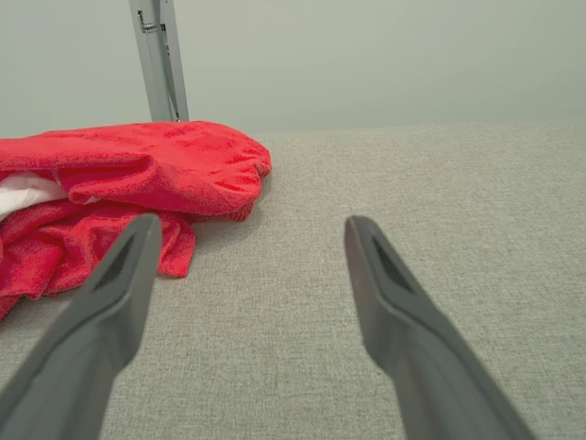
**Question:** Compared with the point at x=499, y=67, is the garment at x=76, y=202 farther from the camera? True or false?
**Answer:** False

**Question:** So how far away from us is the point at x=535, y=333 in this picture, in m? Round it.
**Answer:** Approximately 0.25 m.

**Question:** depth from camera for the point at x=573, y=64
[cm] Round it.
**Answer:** I'd estimate 74 cm.

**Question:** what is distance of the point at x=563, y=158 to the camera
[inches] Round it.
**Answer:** Roughly 16 in from the viewpoint.

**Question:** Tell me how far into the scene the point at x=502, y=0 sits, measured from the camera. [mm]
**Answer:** 687 mm or so.

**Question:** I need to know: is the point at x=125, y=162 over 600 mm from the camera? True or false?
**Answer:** False

